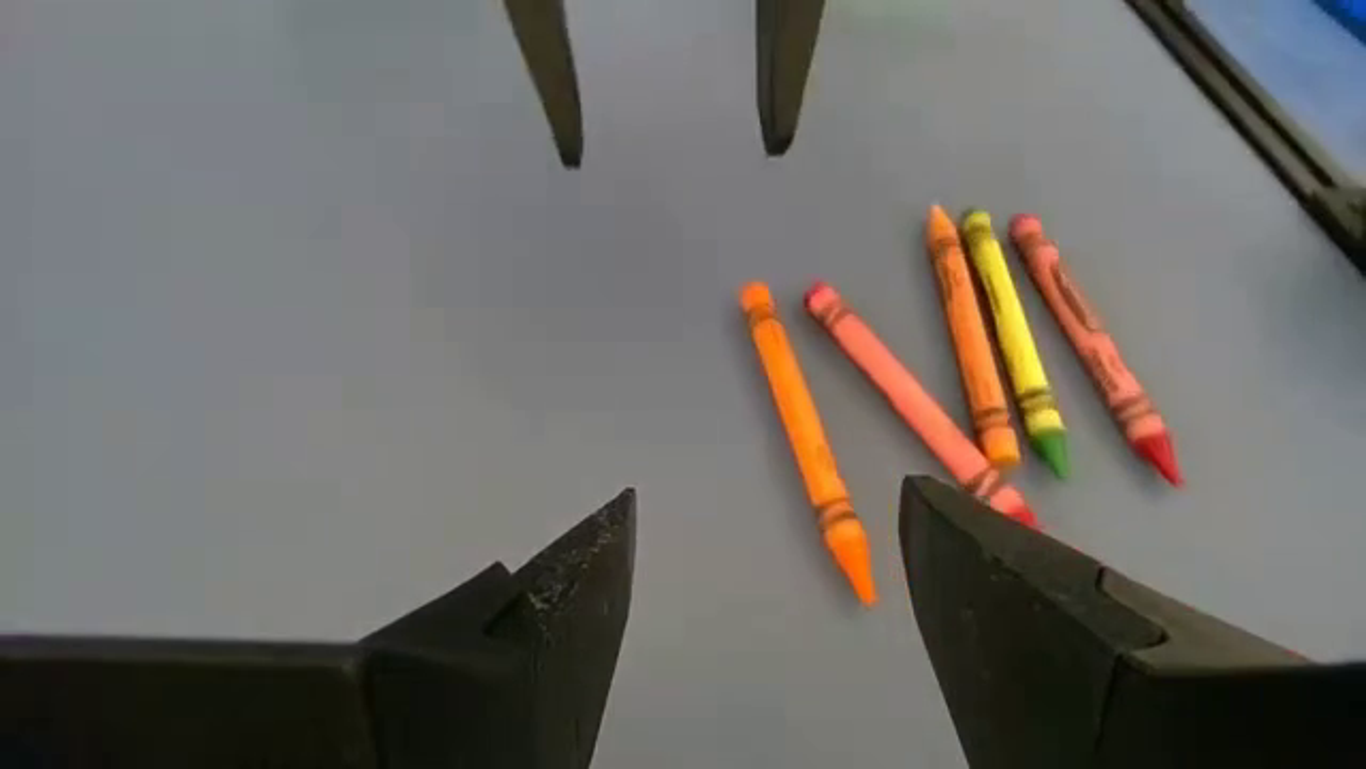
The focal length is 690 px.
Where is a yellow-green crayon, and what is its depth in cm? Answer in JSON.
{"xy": [1046, 430], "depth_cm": 17.0}
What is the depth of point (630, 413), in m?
0.182
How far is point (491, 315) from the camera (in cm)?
20.0
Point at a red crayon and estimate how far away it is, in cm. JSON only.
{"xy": [1125, 398], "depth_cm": 17.6}
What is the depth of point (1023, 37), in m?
0.287
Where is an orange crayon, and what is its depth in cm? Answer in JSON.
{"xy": [842, 526], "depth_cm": 15.6}
